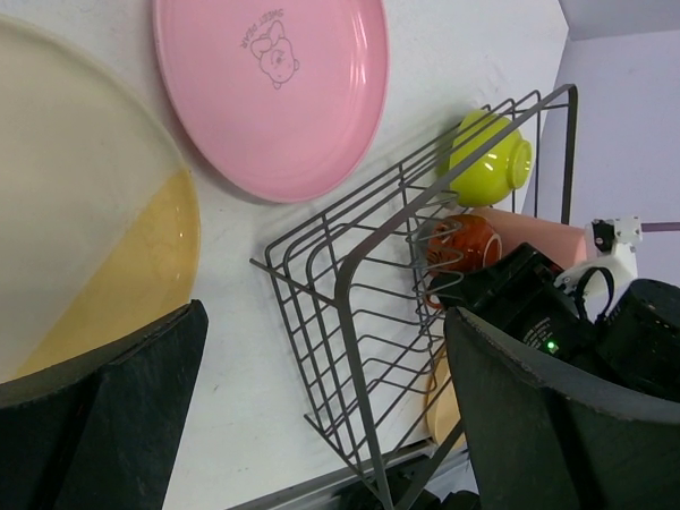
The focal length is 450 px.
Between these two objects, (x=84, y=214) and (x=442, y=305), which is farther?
(x=442, y=305)

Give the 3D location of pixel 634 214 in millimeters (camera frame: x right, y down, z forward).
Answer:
(465, -64, 693)

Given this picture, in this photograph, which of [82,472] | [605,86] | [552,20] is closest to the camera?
[82,472]

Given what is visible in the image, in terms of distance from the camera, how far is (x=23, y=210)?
0.709 feet

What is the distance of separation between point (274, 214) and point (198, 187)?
0.068m

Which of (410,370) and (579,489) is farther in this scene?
(410,370)

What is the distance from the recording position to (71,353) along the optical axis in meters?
0.244

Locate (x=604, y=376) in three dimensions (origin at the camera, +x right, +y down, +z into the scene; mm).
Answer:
(192, 88, 317)

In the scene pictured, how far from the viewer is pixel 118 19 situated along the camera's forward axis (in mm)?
234

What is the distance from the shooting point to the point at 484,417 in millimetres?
108

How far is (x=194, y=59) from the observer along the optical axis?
0.873 feet

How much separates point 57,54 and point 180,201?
9.5 centimetres

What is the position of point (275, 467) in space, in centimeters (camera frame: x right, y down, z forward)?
(-5.9, 19.6, 40.4)

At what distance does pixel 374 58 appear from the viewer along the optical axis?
0.365m

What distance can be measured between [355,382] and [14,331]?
18.5 cm

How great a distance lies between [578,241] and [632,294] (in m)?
0.180

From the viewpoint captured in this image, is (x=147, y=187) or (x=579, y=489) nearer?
(x=579, y=489)

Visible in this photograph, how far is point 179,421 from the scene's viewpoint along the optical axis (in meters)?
0.127

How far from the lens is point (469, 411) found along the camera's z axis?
12.1cm

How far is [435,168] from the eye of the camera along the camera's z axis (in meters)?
0.493

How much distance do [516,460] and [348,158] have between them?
301mm

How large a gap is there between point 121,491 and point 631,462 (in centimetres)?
9.5

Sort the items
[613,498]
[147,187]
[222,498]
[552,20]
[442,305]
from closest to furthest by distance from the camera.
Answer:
[613,498]
[147,187]
[222,498]
[442,305]
[552,20]
